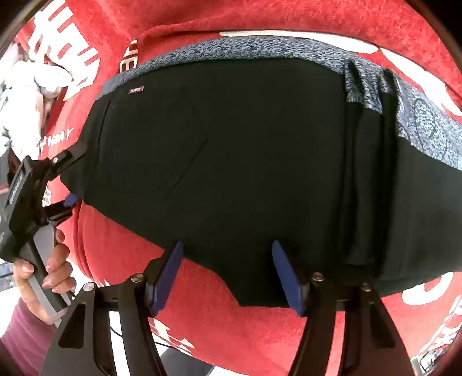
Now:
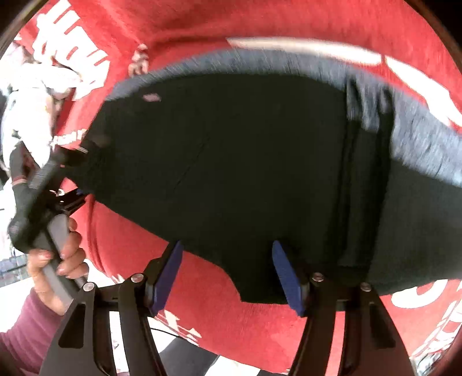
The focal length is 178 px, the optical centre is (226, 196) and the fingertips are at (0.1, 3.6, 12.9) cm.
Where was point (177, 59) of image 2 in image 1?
[167, 52]
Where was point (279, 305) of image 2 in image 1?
[278, 309]
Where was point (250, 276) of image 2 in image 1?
[246, 278]
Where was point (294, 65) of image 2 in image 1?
[288, 50]
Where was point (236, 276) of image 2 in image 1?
[234, 276]
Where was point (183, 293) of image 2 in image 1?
[174, 301]
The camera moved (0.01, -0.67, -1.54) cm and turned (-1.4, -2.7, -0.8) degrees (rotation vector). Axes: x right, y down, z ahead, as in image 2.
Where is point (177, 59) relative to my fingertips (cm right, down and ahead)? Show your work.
Same point in image 1: (167, 52)
Lens distortion: too large to triangulate
Depth ≈ 18.7 cm
Right of the camera ≈ -6.9 cm
Down from the camera ≈ -19.1 cm
From the fingertips = (right, down, depth) − fingertips = (-6.9, -19.1, 18.7) − (0.1, 3.6, 12.9) = (-7.0, -22.7, 5.8) cm
Between the fingers? no
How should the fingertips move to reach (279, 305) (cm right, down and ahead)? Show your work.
Same point in image 1: (278, 309)
Lens distortion: too large to triangulate
Depth ≈ 12.9 cm
Right of the camera ≈ 4.6 cm
Down from the camera ≈ 9.5 cm
From the fingertips = (right, down, depth) − fingertips = (4.6, 9.5, 12.9) − (0.1, 3.6, 12.9) = (4.5, 5.9, 0.0) cm
Between the fingers? no
